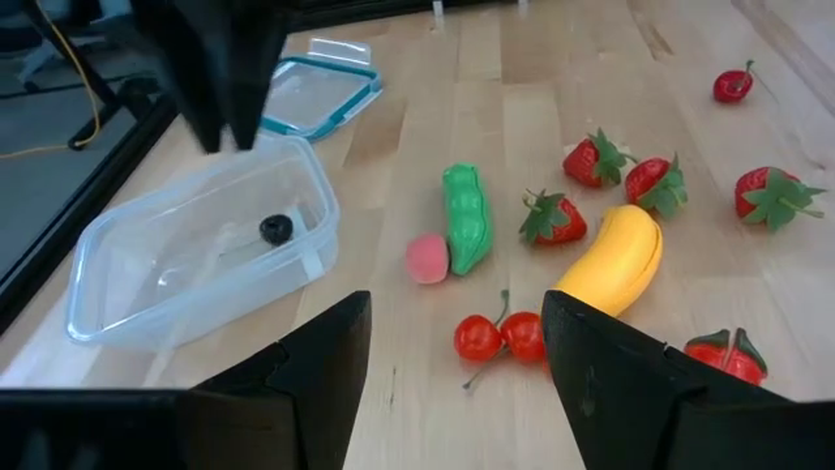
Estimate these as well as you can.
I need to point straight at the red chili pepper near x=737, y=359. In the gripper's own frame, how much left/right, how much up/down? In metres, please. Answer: right 0.126 m, then down 0.055 m
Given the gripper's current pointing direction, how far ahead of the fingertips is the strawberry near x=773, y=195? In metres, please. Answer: 0.138 m
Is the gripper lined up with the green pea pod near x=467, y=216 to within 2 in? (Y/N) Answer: Y
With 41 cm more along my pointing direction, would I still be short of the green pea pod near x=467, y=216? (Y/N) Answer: N
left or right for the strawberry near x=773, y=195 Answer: right
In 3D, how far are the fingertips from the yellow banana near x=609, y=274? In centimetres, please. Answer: 14.3 cm
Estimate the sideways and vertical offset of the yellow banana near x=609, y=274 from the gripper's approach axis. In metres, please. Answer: right 0.089 m, then down 0.038 m
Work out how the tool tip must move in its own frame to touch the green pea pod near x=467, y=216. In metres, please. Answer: right 0.019 m, then down 0.023 m, then forward 0.165 m
